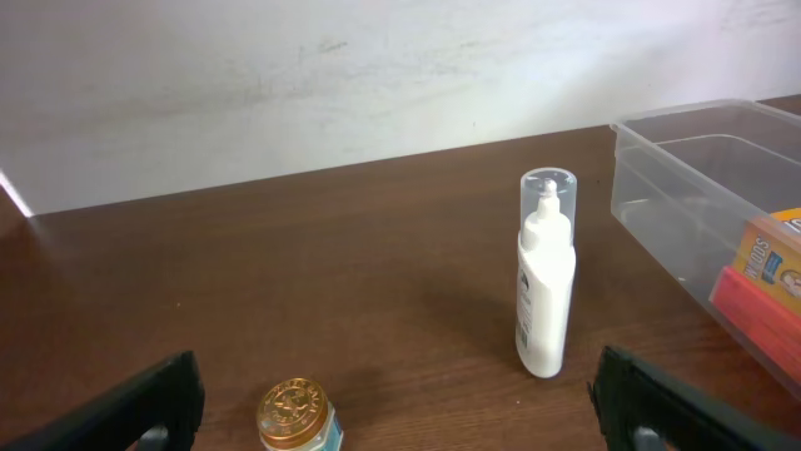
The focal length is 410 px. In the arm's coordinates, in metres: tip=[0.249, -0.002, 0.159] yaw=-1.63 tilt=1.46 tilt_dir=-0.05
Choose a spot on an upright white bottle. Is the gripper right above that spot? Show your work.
Upright white bottle: at (547, 276)
Spot straight below the gripper: below the image
Gap right in the image ~ 0.072 m
Gap up in the image ~ 0.112 m
Image right, in the arm's axes = (cos(yaw), sin(yaw)) = (cos(-1.63), sin(-1.63)) = (-0.059, -0.998)
Image up, in the arm's axes = (-sin(yaw), cos(yaw)) = (0.998, -0.059)
Move = gap right * image right + gap up * image up = 0.072 * (-0.059, -0.998) + 0.112 * (0.998, -0.059) = (0.108, -0.078) m
New position = tip + move = (0.249, -0.002) + (0.108, -0.078) = (0.357, -0.080) m
Length of the move = sqrt(0.108**2 + (-0.078)**2) = 0.133 m
Lined up (within 0.02 m)? 0.133 >= 0.02, so no
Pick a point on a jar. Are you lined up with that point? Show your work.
Jar: at (298, 417)
Spot straight below the gripper: below the image
Gap right in the image ~ -0.070 m
Gap up in the image ~ 0.067 m
Image right, in the arm's axes = (cos(yaw), sin(yaw)) = (cos(-1.63), sin(-1.63)) = (-0.059, -0.998)
Image up, in the arm's axes = (-sin(yaw), cos(yaw)) = (0.998, -0.059)
Move = gap right * image right + gap up * image up = -0.070 * (-0.059, -0.998) + 0.067 * (0.998, -0.059) = (0.071, 0.066) m
New position = tip + move = (0.249, -0.002) + (0.071, 0.066) = (0.320, 0.064) m
Length of the move = sqrt(0.071**2 + 0.066**2) = 0.097 m
Lined up (within 0.02 m)? 0.097 >= 0.02, so no
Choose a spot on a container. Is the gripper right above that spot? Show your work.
Container: at (701, 150)
Spot straight below the gripper: below the image
Gap right in the image ~ 0.288 m
Gap up in the image ~ 0.318 m
Image right, in the arm's axes = (cos(yaw), sin(yaw)) = (cos(-1.63), sin(-1.63)) = (-0.059, -0.998)
Image up, in the arm's axes = (-sin(yaw), cos(yaw)) = (0.998, -0.059)
Move = gap right * image right + gap up * image up = 0.288 * (-0.059, -0.998) + 0.318 * (0.998, -0.059) = (0.300, -0.306) m
New position = tip + move = (0.249, -0.002) + (0.300, -0.306) = (0.549, -0.308) m
Length of the move = sqrt(0.300**2 + (-0.306)**2) = 0.429 m
Lined up (within 0.02 m)? 0.429 >= 0.02, so no
